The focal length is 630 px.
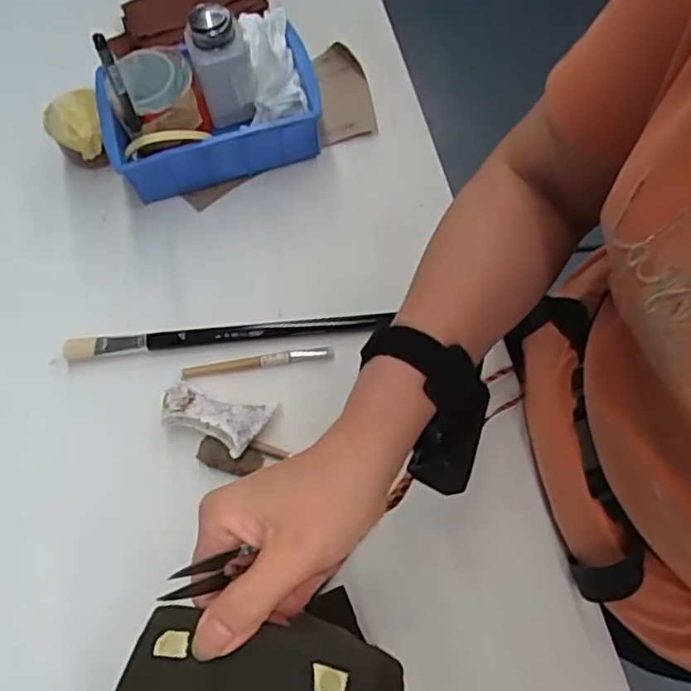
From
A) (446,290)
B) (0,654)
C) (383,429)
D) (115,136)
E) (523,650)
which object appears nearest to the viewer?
(383,429)

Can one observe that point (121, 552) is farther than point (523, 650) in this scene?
Yes

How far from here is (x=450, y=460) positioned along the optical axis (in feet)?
1.20

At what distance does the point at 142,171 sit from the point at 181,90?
0.270 feet

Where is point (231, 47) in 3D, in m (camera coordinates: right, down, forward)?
(-0.102, -0.266, 0.561)

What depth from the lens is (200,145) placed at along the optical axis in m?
0.56

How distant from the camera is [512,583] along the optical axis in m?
0.47

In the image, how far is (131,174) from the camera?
0.56 metres

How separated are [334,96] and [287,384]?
31.5 cm

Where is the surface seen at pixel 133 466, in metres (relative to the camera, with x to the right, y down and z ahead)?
(-0.265, 0.152, 0.786)

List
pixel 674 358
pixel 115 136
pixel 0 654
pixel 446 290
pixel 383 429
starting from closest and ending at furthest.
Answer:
pixel 674 358, pixel 383 429, pixel 446 290, pixel 115 136, pixel 0 654

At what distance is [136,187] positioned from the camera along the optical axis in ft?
1.92

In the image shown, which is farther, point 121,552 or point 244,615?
point 121,552

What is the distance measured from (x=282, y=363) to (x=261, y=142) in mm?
210

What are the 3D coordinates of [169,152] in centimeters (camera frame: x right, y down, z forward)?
(-15.5, -17.0, 55.3)

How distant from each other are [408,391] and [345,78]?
0.45 m

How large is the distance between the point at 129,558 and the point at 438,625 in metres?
0.48

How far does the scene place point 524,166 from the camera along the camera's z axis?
36.5 cm

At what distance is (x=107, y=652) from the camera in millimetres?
776

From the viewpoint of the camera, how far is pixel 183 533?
0.80 m

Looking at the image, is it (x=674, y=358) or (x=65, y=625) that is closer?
(x=674, y=358)

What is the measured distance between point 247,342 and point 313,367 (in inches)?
2.42

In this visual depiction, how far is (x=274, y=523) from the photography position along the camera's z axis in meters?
0.28
